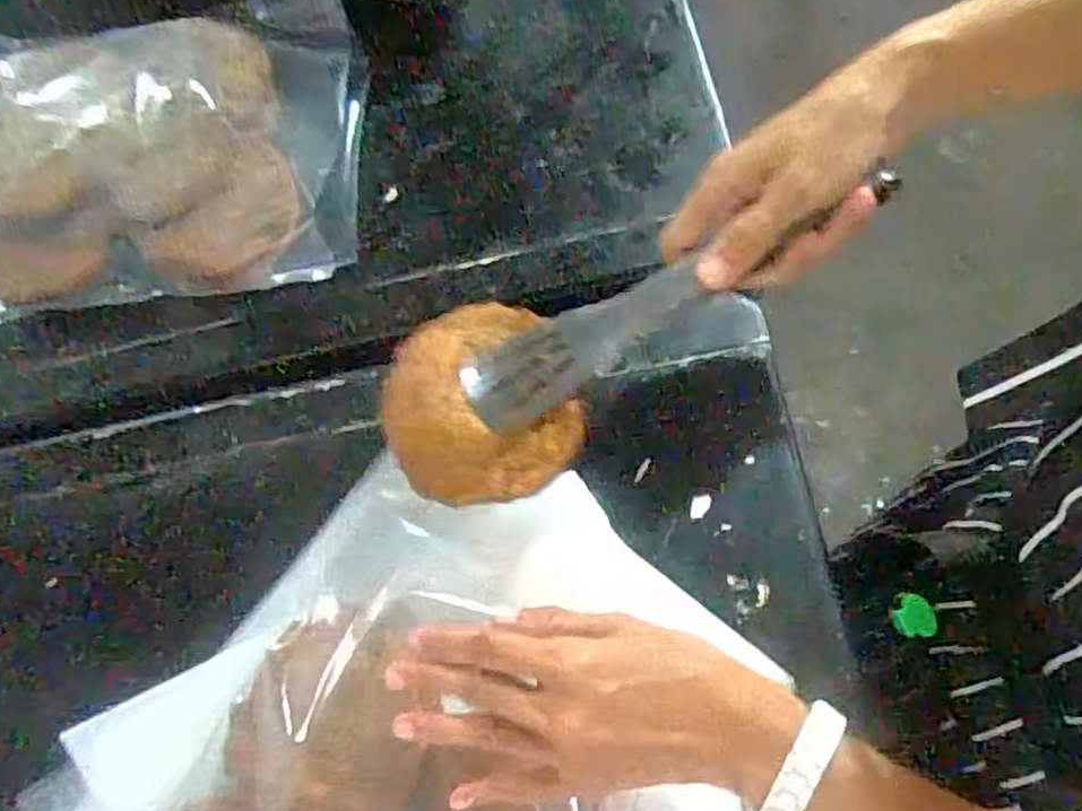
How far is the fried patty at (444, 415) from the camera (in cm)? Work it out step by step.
Endpoints: (380, 406), (585, 407)
True size ≈ 9.7 cm
Apparent size = sqrt((585 - 380)^2 + (407 - 406)^2) = 205 px
Focal length ≈ 770 px
Depth = focal length * true size / apparent size = 770 * 9.7 / 205 = 36.4 cm
